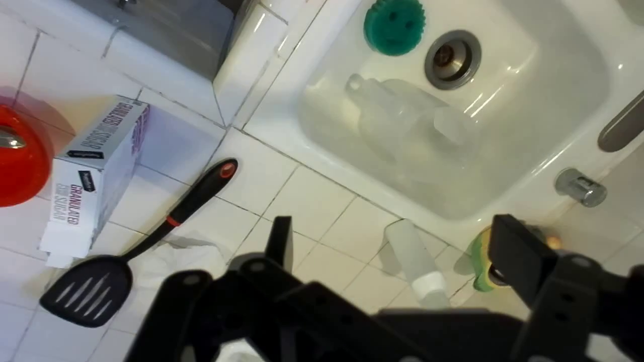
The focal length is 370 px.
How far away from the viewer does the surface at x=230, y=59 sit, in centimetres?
46.1
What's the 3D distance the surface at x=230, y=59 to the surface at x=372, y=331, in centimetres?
44.4
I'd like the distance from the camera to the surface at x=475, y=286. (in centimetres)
71.9
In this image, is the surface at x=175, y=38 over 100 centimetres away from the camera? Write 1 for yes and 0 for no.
0
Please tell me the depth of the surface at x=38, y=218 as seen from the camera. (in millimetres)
529
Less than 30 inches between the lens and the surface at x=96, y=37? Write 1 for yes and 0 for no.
1
